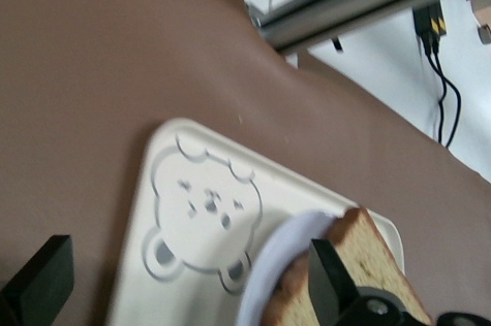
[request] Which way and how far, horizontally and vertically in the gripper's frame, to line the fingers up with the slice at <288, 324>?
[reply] 58 millimeters to the right and 91 millimeters down.
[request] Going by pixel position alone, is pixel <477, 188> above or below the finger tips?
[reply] Above.
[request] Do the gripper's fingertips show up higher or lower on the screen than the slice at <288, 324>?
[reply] Higher.
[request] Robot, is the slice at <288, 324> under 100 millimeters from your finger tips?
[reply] No.
